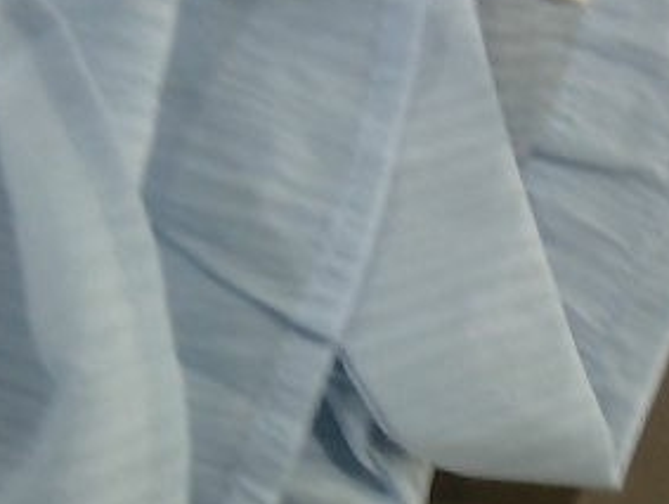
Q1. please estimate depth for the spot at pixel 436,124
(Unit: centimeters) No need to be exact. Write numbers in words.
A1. Twenty-three centimetres

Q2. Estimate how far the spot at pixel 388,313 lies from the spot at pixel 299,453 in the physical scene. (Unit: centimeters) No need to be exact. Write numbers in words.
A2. Three centimetres

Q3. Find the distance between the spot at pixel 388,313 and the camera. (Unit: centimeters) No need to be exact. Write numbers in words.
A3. Twenty-one centimetres

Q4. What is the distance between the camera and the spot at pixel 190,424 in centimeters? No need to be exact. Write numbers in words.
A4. Twenty centimetres

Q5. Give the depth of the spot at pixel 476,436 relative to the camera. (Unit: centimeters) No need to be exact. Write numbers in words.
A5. Twenty centimetres

